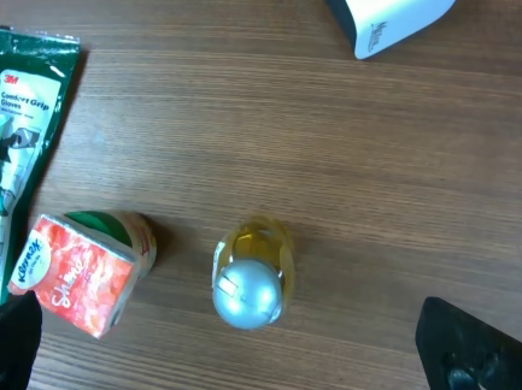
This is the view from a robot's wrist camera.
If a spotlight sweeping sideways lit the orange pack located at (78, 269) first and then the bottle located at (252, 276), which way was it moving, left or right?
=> right
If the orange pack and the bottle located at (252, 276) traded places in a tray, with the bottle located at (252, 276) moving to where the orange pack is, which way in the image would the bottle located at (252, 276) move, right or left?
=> left
